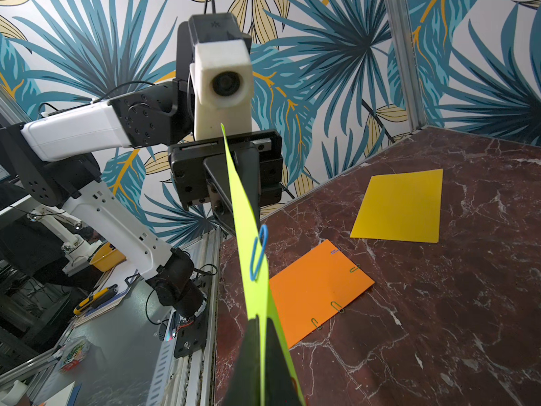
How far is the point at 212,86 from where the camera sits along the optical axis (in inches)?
5.65

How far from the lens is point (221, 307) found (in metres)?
0.507

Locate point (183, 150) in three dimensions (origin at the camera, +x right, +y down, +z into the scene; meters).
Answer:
(-0.071, -0.040, 0.181)

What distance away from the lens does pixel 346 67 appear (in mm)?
666

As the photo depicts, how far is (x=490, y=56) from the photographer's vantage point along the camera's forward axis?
485mm

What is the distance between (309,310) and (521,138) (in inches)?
21.75

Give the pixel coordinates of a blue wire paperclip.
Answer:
(258, 253)

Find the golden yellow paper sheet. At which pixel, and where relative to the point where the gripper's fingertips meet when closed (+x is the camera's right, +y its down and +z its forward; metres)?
(399, 207), offset (0.276, -0.041, 0.402)

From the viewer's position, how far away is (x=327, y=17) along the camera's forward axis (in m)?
0.604

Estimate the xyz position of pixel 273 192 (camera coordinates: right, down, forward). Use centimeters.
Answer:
(0.2, -1.0, 21.7)

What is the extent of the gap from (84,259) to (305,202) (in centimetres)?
117.1

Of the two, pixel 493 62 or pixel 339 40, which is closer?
pixel 493 62

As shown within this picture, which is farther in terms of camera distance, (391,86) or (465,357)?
(391,86)

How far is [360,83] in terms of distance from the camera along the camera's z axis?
0.689 metres

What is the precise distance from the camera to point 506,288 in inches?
12.27

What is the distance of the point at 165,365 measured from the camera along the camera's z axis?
1.473ft

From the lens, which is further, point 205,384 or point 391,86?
point 391,86

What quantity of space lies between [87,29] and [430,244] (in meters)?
0.858

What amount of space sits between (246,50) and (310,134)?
619 millimetres
